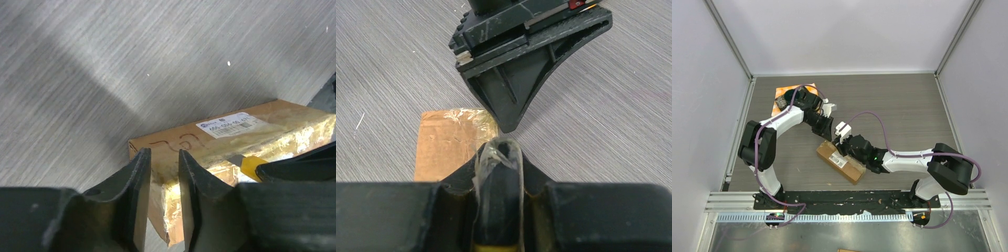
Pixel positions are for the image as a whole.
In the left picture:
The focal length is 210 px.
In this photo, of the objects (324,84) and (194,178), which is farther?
(324,84)

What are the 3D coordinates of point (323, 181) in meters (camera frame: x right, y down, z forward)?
(0.090, 0.031, 0.118)

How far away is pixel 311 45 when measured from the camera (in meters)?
0.29

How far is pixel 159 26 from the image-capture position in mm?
170

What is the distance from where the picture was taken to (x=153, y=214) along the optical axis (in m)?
0.17

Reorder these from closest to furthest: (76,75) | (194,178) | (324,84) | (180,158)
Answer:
(194,178), (180,158), (76,75), (324,84)

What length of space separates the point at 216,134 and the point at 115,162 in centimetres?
10.2

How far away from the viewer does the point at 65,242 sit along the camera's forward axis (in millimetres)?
29

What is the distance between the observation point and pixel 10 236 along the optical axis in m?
0.03

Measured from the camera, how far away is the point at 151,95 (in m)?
0.19

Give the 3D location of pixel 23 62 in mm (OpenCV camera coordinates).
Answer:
(-96, -43, 135)

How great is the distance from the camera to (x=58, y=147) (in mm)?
168

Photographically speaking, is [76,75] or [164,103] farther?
[164,103]

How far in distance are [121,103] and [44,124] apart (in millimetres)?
61

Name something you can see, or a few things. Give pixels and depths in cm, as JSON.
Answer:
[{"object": "box", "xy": [210, 147], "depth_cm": 18.1}, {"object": "yellow-handled cutter", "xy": [250, 163], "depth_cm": 14.4}, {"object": "white label", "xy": [231, 124], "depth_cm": 22.2}]

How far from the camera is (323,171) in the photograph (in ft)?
0.41

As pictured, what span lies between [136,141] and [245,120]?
0.401 feet

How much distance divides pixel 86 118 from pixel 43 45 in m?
0.06
